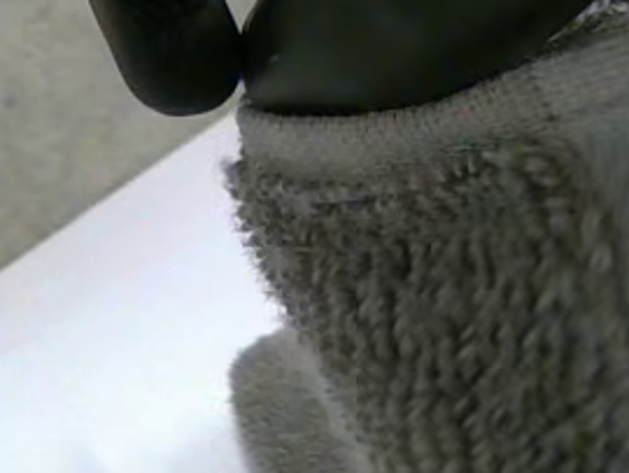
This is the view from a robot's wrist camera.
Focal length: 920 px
The camera sees the spot at pixel <194, 429> at a depth of 38.6 cm.
Between the spot at pixel <199, 427> and the spot at pixel <210, 180>, the greater distance from the camera belongs to the spot at pixel <210, 180>.
The spot at pixel <61, 138> sits 66.6 cm from the camera.
Relative to the camera, the spot at pixel <17, 143> sits at a depth of 65.0 cm.
The distance from the spot at pixel <8, 238> to the spot at pixel <199, 427> is 33.8 cm.
In camera coordinates, the spot at pixel <8, 238> has a depth of 66.1 cm.
